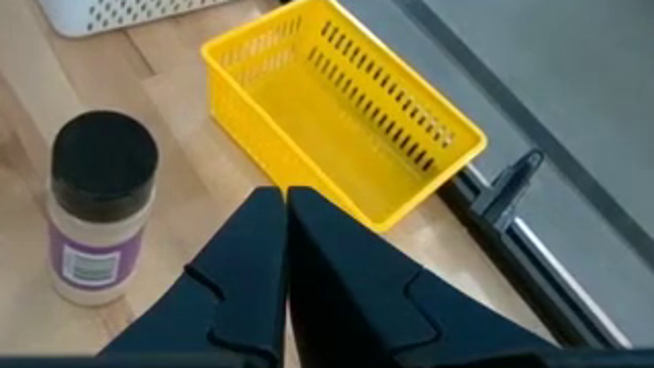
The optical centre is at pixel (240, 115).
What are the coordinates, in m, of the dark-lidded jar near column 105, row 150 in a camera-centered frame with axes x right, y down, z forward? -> (-0.054, 0.016, 0.281)
